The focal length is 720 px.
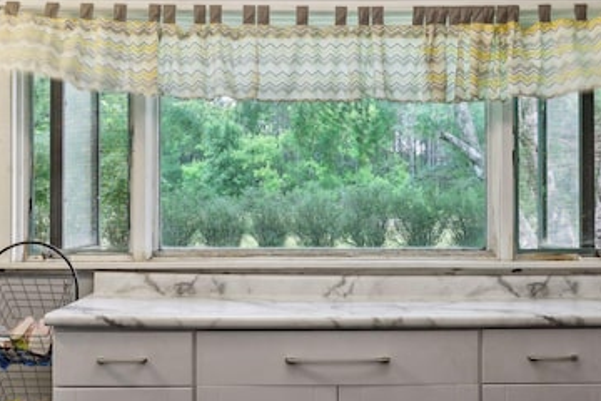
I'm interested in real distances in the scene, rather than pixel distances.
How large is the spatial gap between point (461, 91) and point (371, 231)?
641mm

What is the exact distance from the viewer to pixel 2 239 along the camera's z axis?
272 centimetres

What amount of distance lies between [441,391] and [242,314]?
0.66 m

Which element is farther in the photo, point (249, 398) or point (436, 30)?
point (436, 30)

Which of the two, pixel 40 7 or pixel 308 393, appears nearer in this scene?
pixel 308 393

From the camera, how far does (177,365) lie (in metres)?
2.23

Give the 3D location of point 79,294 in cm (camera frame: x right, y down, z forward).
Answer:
(-84, 36, 275)

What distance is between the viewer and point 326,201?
287 cm

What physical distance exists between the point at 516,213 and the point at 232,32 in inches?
50.6

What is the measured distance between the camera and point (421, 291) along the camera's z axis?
8.98ft

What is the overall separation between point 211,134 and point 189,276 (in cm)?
57

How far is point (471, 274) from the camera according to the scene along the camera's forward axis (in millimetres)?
2751

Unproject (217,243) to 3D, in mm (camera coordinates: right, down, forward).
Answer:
(-326, 168, 2856)

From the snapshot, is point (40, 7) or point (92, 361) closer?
point (92, 361)

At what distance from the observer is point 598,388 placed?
2262 mm

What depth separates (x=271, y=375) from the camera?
7.33 ft

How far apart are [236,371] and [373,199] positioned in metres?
0.96

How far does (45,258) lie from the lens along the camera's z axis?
109 inches

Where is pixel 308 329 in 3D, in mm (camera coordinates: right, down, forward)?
(23, 399, 2242)

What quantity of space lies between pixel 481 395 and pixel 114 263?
1394 millimetres

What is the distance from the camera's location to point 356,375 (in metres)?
2.24
